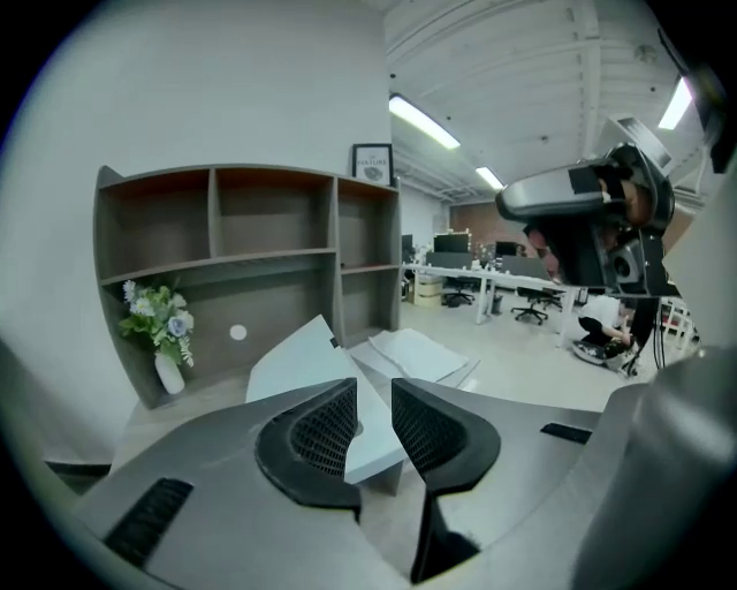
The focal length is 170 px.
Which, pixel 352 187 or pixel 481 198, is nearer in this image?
pixel 352 187

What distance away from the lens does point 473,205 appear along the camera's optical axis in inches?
178.33

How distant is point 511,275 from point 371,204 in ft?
6.973

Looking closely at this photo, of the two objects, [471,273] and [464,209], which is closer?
[471,273]

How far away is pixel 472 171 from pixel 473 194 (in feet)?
4.656

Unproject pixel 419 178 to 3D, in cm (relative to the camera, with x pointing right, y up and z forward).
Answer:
(112.5, 278.1, 362.1)

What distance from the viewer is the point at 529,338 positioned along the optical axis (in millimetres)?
1763

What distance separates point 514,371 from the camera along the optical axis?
1287 mm

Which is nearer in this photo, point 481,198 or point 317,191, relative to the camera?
point 317,191

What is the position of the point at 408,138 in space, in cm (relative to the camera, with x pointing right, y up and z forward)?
(56.8, 248.1, 219.2)

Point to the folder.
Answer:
(308, 362)

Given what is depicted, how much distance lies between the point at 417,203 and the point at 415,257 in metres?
1.999

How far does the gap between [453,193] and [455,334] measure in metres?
4.396

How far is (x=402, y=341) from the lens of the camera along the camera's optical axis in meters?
0.624

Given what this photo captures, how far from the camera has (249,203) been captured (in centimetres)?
40.8

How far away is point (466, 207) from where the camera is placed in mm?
4723

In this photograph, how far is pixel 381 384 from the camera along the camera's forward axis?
1.386 feet

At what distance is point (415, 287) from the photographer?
326.2 centimetres
